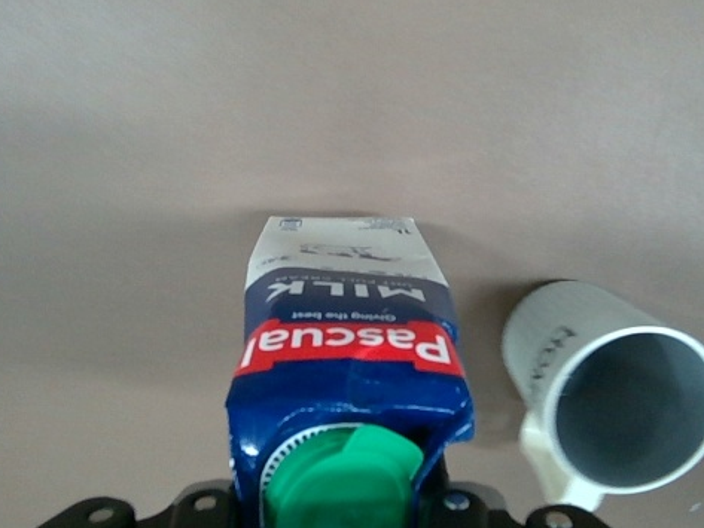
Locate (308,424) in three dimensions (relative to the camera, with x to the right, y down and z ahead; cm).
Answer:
(-0.9, 3.3, 12.0)

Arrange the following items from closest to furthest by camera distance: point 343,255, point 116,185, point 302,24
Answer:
point 343,255, point 302,24, point 116,185

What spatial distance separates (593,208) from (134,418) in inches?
11.93

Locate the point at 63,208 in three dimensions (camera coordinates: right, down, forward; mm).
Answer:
(-162, -31, 334)

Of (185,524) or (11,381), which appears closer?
(185,524)

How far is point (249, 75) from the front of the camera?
31.6 centimetres

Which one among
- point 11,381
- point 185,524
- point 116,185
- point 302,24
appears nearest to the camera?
point 185,524

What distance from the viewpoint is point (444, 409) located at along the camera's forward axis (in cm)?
12.3

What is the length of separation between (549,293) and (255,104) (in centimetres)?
19.7

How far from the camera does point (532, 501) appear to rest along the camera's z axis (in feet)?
1.214

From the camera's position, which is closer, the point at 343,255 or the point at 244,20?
the point at 343,255

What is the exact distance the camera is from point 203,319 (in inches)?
13.62

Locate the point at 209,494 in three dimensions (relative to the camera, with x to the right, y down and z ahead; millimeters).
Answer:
(-30, 48, 122)

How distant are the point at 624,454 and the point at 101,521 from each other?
0.274 meters

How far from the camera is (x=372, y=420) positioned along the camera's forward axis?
0.122 meters

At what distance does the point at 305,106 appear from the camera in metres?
0.319

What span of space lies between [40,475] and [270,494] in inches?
12.53

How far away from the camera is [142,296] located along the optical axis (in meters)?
0.344

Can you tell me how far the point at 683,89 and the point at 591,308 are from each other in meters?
0.138

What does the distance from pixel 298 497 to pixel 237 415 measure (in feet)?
0.068

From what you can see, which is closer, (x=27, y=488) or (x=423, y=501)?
(x=423, y=501)

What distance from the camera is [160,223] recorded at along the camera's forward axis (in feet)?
1.097

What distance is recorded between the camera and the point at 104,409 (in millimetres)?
359
